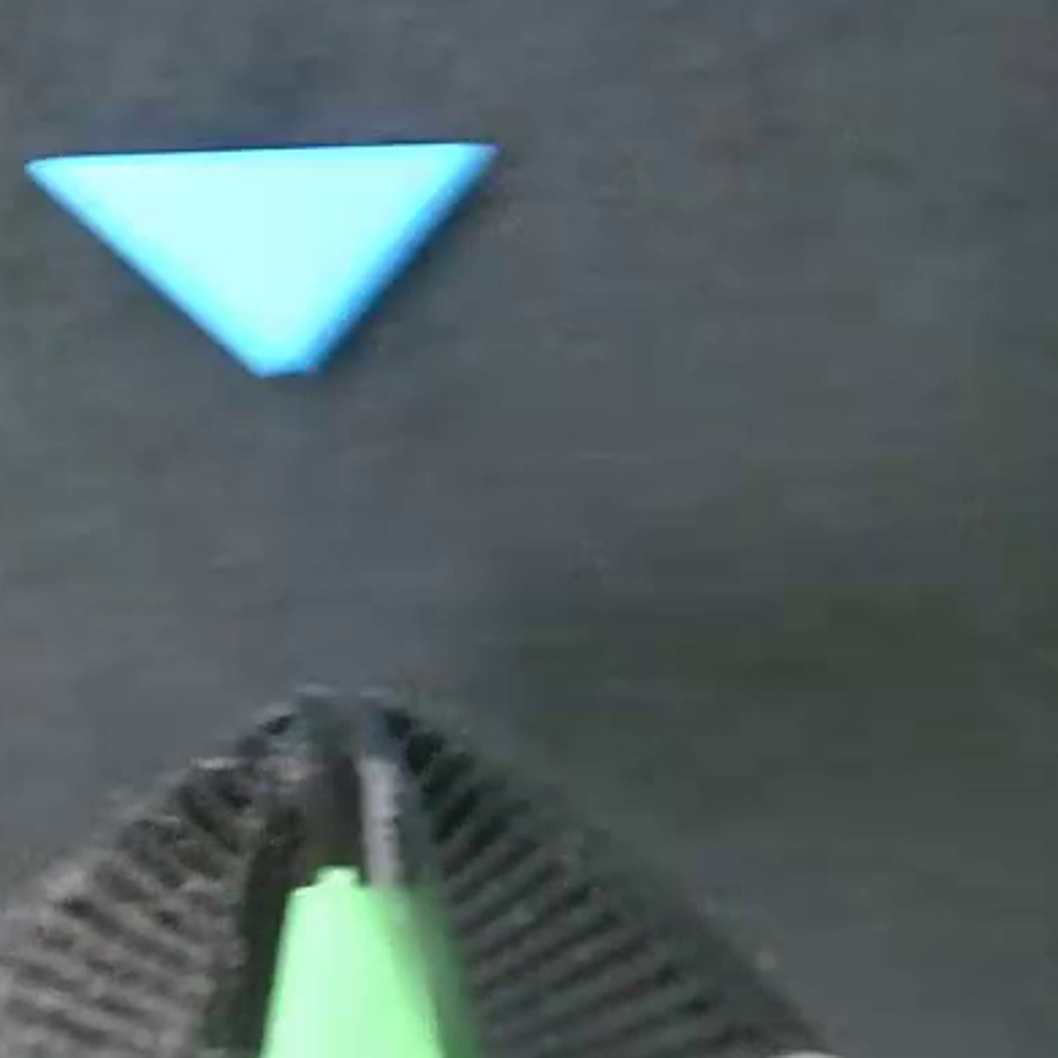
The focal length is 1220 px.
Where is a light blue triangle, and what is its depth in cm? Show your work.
Pixel: (267, 234)
Endpoints: (261, 150), (270, 375)
Size in the image = √((270 - 261)² + (375 - 150)²) = 225 px
Actual size ≈ 2.4 cm
Distance from the camera = focal length × actual size / size in the image = 1220 × 2.4 / 225 = 13.0 cm
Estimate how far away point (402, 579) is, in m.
0.150
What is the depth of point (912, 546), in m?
0.154
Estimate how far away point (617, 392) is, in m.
0.148
